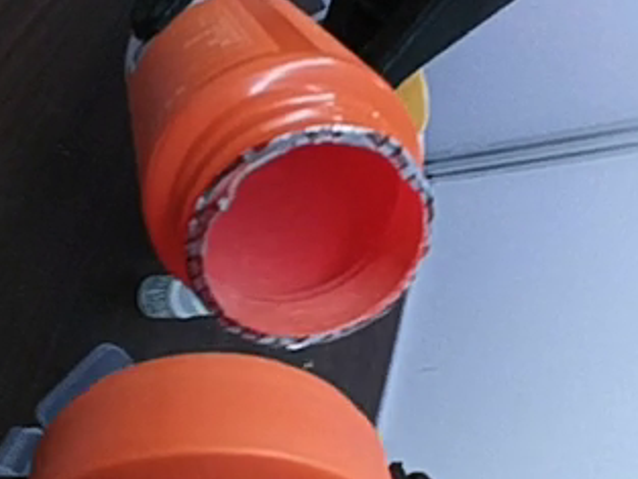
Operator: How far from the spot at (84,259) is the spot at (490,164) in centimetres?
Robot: 68.6
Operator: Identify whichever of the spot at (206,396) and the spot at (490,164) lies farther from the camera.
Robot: spot at (490,164)
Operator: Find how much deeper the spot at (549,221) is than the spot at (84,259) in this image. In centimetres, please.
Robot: 45.9
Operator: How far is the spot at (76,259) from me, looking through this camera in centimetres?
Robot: 41.6
